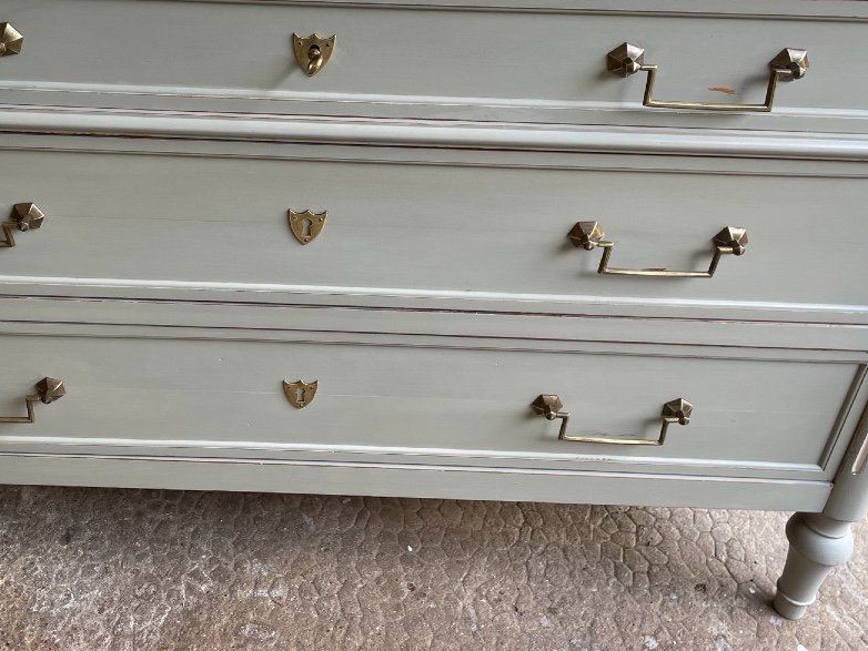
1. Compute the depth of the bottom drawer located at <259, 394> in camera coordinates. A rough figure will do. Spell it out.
One thousand seventy-one millimetres.
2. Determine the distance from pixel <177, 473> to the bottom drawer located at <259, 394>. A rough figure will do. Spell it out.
One hundred thirteen millimetres.
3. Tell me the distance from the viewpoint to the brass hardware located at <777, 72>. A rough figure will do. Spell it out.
Eight hundred ninety-one millimetres.
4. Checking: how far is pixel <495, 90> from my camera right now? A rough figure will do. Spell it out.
Nine hundred sixteen millimetres.
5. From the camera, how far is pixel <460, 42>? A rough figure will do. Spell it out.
Nine hundred one millimetres.
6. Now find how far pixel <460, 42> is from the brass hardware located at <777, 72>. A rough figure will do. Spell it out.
Two hundred twenty-eight millimetres.
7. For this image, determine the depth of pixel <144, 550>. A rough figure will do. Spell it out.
One thousand two hundred twenty-seven millimetres.
